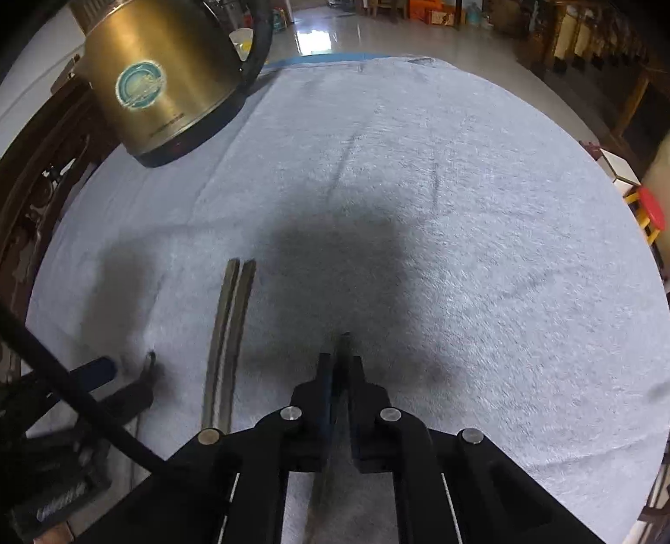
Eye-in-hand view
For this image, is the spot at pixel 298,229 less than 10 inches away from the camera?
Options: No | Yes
Yes
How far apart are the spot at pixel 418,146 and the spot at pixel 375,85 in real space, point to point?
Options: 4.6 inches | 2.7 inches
4.6 inches
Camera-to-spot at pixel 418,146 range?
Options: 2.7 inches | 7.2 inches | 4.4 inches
7.2 inches
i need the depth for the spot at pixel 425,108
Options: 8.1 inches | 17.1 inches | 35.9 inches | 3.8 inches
8.1 inches
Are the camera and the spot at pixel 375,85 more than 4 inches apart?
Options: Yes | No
Yes
